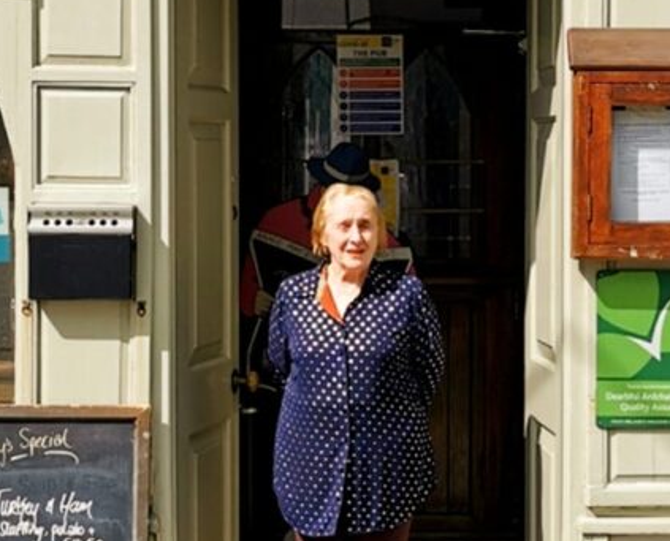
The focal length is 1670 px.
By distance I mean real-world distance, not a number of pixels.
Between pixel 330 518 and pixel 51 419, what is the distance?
94 centimetres

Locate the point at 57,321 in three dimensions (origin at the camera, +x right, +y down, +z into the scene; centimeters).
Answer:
(-88, 16, 532)

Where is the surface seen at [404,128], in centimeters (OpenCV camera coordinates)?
(31, -62, 731)

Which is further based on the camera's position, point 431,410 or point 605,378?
point 431,410

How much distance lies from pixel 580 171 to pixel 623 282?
1.27 feet

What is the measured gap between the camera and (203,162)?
18.9 feet

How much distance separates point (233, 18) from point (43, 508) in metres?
1.88

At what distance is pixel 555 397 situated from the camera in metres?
5.50

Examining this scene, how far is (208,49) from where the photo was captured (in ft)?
19.0

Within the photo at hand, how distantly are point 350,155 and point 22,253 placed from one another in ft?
5.25

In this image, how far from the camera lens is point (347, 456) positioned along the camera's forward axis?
5.33 m

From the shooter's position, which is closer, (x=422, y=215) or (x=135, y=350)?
(x=135, y=350)

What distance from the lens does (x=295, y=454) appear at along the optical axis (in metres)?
5.42

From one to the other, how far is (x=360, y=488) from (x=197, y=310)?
865mm

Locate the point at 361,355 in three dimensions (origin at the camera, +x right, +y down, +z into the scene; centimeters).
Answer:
(9, 27, 532)

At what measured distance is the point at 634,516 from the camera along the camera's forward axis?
529 cm

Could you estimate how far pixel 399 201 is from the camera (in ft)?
24.0

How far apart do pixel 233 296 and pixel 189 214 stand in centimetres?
52

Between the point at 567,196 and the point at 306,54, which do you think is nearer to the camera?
the point at 567,196

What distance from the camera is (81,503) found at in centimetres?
527

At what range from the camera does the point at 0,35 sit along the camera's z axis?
208 inches
